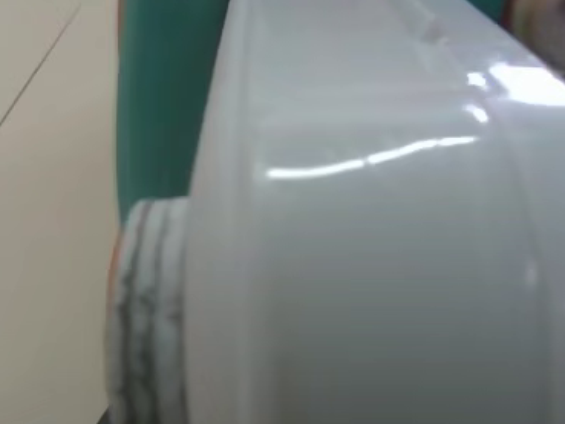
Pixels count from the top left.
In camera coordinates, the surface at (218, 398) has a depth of 5 cm.
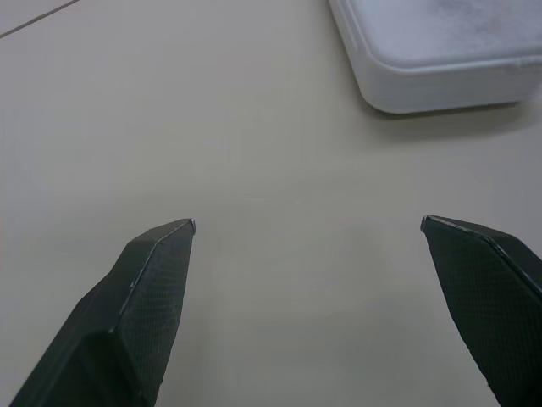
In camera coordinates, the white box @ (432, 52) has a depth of 13 cm.
